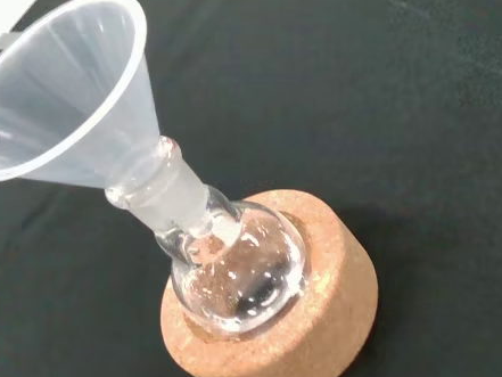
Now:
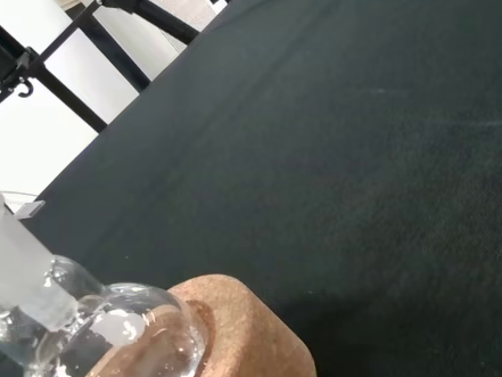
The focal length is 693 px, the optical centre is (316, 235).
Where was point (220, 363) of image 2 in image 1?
[325, 272]
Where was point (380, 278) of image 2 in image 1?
[420, 201]
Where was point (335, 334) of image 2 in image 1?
[385, 241]
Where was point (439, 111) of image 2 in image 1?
[463, 48]
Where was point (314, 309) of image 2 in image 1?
[364, 217]
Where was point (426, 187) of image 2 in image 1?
[455, 124]
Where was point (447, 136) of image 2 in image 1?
[472, 77]
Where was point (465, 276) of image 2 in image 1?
[491, 212]
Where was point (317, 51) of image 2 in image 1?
out of view
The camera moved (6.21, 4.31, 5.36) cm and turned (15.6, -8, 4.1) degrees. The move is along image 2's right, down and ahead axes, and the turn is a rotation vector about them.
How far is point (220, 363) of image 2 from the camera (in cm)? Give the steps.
Same point in image 1: (325, 272)
Lens distortion: small
With the camera's turn undone = (325, 272) rotated by (-15.6, 8, -4.1) degrees = (436, 466)
Disparity in x = 436 - 220 = 216 px
Pixels from centre = 436 - 316 = 120 px
Depth = (focal length · move right - pixels from centre · move ahead) / disparity = (693 · 6.21 - 120 · 5.36) / 216 = (4303.53 - 643.2) / 216 = 3660.33 / 216 = 16.9 cm
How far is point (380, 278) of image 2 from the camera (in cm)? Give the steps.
Same point in image 1: (420, 201)
Lens distortion: small
With the camera's turn undone = (420, 201) rotated by (-15.6, 8, -4.1) degrees = (530, 383)
Disparity in x = 530 - 380 = 150 px
Pixels from centre = 530 - 316 = 214 px
Depth = (focal length · move right - pixels from centre · move ahead) / disparity = (693 · 6.21 - 214 · 5.36) / 150 = (4303.53 - 1147.04) / 150 = 3156.49 / 150 = 21.0 cm
